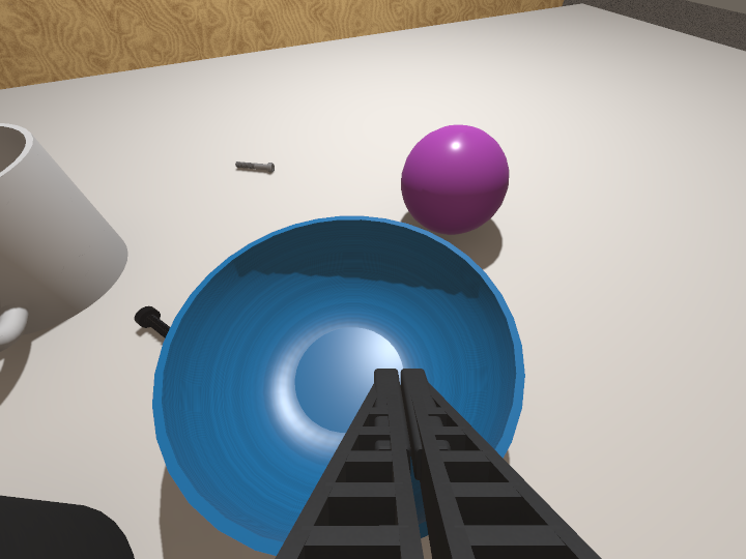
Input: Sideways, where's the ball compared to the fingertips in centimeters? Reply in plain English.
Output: Best guess: 3.5 centimeters to the right.
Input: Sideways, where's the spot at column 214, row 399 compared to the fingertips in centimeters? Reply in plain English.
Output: Best guess: 7.6 centimeters to the left.
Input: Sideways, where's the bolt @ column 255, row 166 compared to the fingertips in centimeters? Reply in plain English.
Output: Best guess: 11.0 centimeters to the left.
